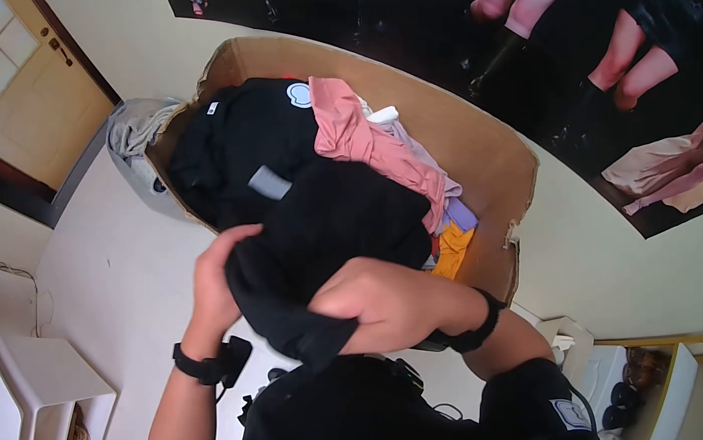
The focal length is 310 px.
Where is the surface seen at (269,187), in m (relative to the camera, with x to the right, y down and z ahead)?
(-0.153, -0.064, 0.575)

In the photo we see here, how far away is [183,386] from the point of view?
0.910 feet

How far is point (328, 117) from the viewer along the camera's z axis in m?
0.63

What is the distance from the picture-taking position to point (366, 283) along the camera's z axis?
210mm

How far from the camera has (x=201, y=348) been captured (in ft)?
0.97

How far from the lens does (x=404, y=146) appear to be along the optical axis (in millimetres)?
704

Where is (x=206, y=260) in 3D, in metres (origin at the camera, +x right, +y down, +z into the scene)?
(-0.157, 0.042, 0.311)

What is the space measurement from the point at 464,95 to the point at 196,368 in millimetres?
664

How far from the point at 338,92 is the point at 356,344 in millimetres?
624

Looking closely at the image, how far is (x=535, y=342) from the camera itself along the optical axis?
300mm

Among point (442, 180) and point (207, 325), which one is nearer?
point (207, 325)

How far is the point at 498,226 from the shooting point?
83.5cm

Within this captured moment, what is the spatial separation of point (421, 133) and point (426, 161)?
0.245ft

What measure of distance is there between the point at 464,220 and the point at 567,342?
1.08m

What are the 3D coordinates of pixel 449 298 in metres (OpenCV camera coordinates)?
(0.080, 0.062, 0.237)

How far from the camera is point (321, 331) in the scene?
197 millimetres

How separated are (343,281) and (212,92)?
0.72 m

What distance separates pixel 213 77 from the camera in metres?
0.68

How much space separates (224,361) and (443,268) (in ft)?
2.19
